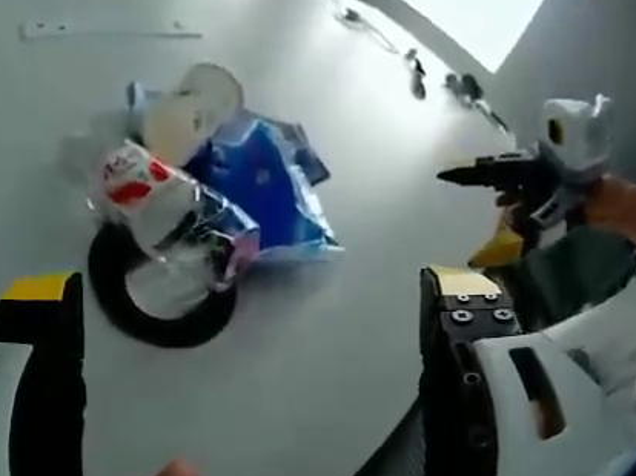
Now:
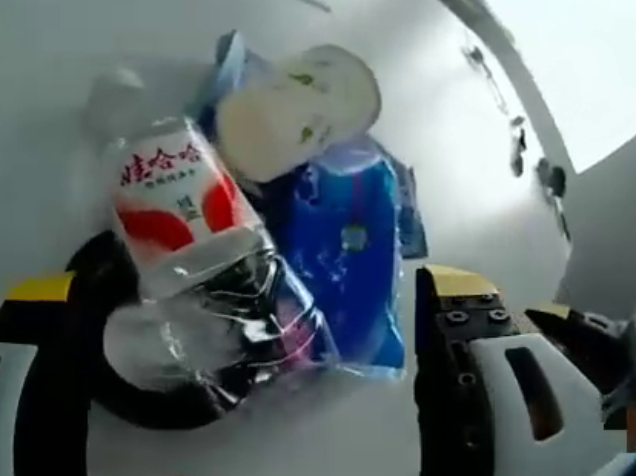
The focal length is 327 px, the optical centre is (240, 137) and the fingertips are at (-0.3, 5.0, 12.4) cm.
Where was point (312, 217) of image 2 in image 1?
[230, 175]
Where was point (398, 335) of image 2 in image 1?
[315, 220]
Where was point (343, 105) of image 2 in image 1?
[214, 98]
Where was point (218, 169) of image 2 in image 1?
[152, 159]
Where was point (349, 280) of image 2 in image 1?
[268, 202]
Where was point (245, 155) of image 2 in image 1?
[166, 151]
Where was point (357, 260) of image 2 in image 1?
[268, 189]
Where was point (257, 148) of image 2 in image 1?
[172, 143]
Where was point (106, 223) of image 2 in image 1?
[104, 219]
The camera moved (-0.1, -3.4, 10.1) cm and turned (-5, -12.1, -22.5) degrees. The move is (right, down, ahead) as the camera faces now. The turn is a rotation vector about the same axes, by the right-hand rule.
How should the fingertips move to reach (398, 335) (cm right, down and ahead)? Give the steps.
Match in image 1: (315, 220)
Lens distortion: too large to triangulate
Depth by eye: about 14.2 cm
Right of the camera: about 8.8 cm
Down from the camera: about 11.1 cm
From the fingertips = (right, down, depth) - fingertips = (8.8, 11.1, 14.2) - (-0.3, 5.0, 12.4) = (9.1, 6.1, 1.8) cm
Would closing now pinch that exact spot? no
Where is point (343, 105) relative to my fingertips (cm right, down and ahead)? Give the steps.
Match in image 1: (214, 98)
Lens distortion: too large to triangulate
Depth by eye: about 18.1 cm
Right of the camera: about 5.9 cm
Down from the camera: about -1.8 cm
From the fingertips = (right, down, depth) - fingertips = (5.9, -1.8, 18.1) - (-0.3, 5.0, 12.4) = (6.2, -6.8, 5.7) cm
Would closing now pinch that exact spot? no
